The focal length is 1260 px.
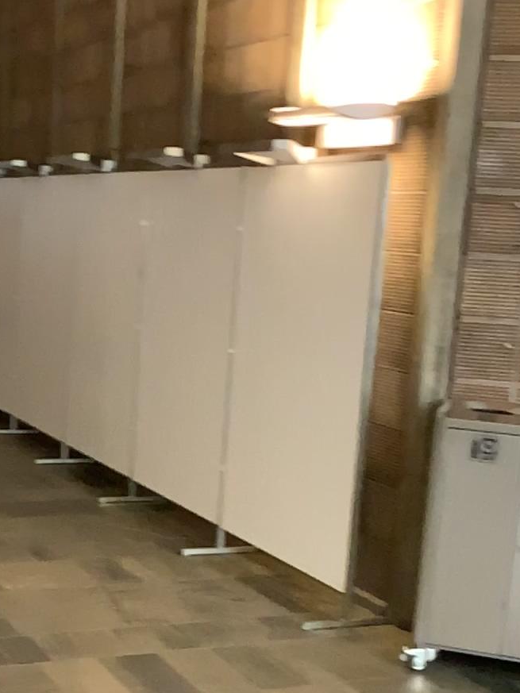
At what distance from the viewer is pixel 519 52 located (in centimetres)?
513

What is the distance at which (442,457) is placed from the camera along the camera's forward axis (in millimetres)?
4717

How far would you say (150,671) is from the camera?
177 inches

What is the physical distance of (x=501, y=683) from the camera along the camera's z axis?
4669 mm
